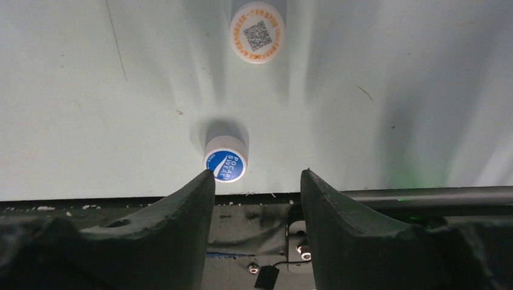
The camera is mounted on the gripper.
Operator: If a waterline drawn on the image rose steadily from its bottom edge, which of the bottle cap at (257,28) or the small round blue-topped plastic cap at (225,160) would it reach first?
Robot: the small round blue-topped plastic cap
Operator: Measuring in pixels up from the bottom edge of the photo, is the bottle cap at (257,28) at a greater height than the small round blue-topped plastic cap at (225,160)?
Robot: yes
